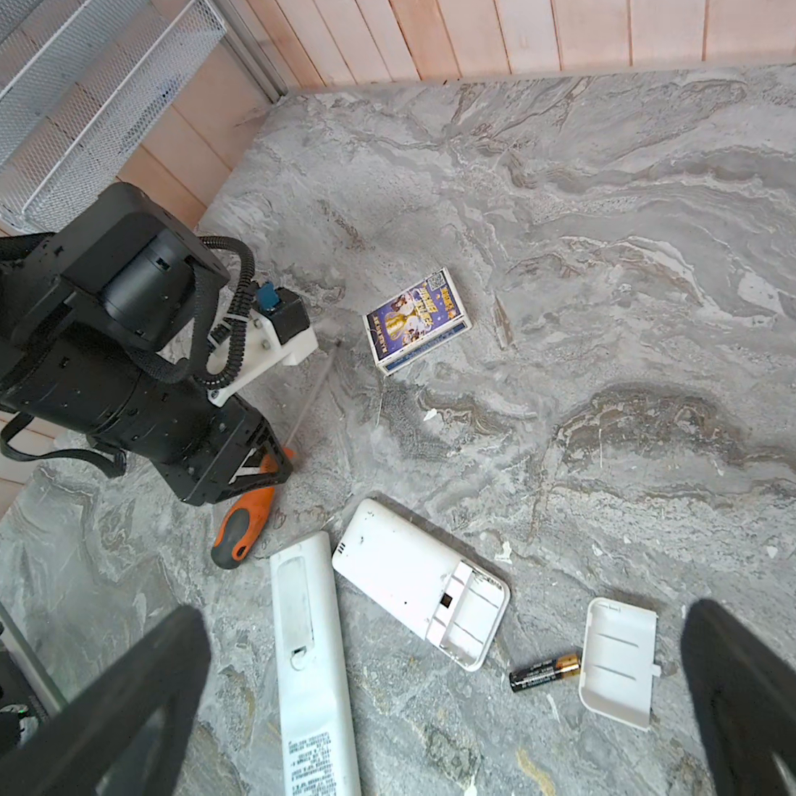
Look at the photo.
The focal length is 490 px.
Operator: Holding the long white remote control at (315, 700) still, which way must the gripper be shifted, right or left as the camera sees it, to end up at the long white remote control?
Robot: left
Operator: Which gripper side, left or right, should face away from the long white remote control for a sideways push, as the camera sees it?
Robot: right
